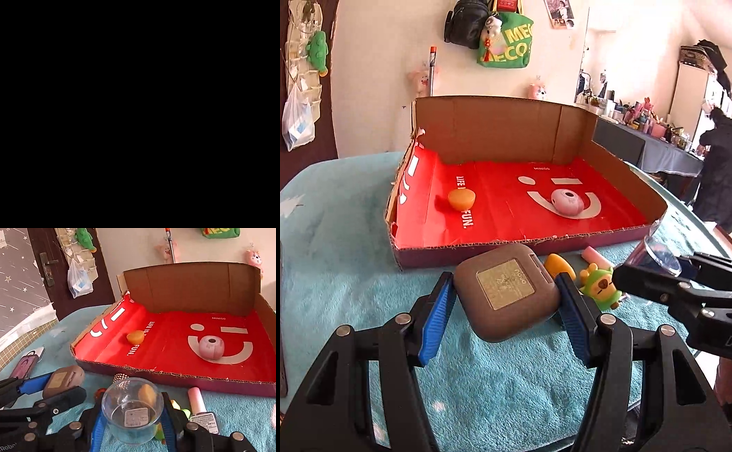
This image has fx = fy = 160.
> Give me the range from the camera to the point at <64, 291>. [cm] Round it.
Looking through the camera, the point at <64, 291> is about 105 centimetres away.
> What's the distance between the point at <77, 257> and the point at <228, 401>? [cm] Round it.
The straight-line distance between the point at <77, 257> and the point at <228, 401> is 132 centimetres.
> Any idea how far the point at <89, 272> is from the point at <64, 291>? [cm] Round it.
The distance of the point at <89, 272> from the point at <64, 291> is about 32 centimetres.
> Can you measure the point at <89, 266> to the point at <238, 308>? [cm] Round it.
The segment joining the point at <89, 266> and the point at <238, 308> has a length of 124 centimetres.
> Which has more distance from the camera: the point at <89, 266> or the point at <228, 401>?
For the point at <228, 401> versus the point at <89, 266>, the deeper object is the point at <89, 266>.
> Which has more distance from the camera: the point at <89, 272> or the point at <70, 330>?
Between the point at <89, 272> and the point at <70, 330>, the one that lies farther from the camera is the point at <89, 272>.
